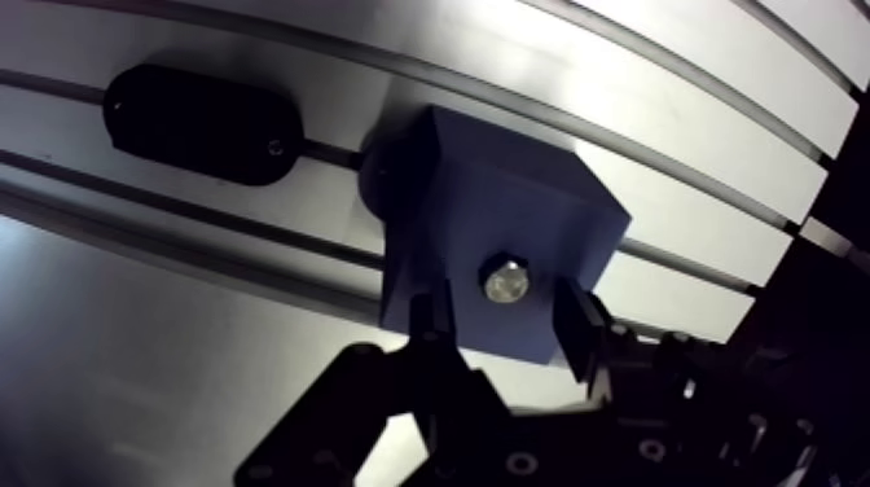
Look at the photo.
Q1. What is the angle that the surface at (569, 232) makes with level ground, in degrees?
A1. 1

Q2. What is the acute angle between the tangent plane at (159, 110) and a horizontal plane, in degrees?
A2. 11

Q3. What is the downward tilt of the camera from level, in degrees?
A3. 63

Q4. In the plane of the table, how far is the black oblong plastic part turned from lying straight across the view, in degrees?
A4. 21

